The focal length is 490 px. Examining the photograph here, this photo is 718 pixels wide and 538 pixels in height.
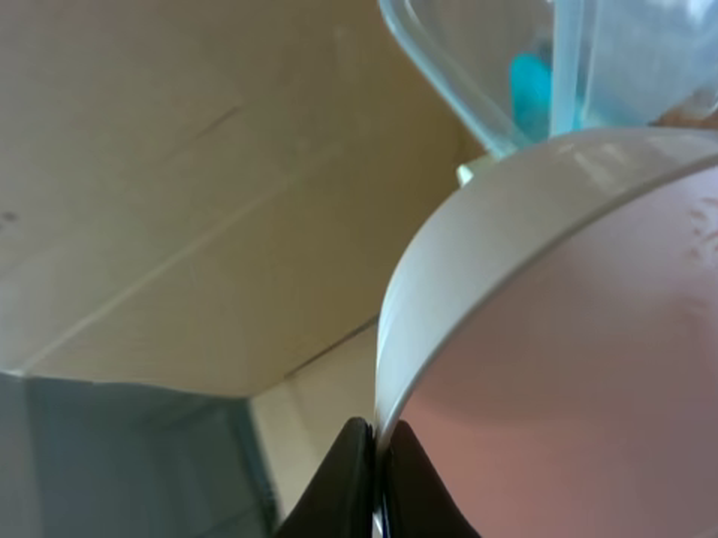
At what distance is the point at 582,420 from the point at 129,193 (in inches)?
22.82

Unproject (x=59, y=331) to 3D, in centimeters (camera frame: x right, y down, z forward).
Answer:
(-44.3, 9.2, 72.8)

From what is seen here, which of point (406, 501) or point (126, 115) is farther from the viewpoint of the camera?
point (126, 115)

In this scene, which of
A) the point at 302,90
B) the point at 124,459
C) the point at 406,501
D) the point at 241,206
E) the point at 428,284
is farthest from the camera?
the point at 124,459

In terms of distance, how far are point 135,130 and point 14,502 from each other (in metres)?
1.35

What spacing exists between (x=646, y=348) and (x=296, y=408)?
3.747 ft

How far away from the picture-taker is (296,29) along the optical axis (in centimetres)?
51.8

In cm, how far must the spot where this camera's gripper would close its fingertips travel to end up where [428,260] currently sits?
3.8

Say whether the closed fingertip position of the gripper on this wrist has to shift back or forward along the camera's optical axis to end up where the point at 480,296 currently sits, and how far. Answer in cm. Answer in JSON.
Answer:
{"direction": "back", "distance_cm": 2.2}

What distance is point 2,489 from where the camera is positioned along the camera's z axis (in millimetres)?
1340

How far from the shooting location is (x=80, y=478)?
1.56 meters

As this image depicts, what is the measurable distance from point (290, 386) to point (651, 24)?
1114mm

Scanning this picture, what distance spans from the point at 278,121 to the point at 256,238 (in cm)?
21.7

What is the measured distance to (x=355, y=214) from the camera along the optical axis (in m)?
0.82

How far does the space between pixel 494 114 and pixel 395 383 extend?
9.03 inches

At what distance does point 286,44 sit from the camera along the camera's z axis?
52.5cm

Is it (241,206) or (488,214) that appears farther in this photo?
(241,206)

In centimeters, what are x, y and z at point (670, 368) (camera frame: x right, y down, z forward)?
(9.1, 2.9, 13.8)

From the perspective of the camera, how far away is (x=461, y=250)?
0.09 m

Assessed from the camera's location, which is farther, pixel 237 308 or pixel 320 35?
pixel 237 308

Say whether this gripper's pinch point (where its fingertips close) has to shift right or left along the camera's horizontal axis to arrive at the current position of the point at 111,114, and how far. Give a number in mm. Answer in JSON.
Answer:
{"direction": "left", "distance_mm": 256}

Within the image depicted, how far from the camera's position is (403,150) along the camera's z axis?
0.74 metres

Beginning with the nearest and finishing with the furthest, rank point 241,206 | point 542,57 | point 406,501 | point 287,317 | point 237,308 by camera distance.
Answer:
point 406,501 → point 542,57 → point 241,206 → point 237,308 → point 287,317

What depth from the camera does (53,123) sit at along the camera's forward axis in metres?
0.48

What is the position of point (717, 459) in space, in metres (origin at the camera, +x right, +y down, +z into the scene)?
(0.102, 0.054, 0.133)

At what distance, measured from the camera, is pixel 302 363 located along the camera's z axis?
1.21 m

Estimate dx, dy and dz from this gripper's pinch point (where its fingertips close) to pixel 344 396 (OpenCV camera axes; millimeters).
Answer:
(-37, 277, 1089)
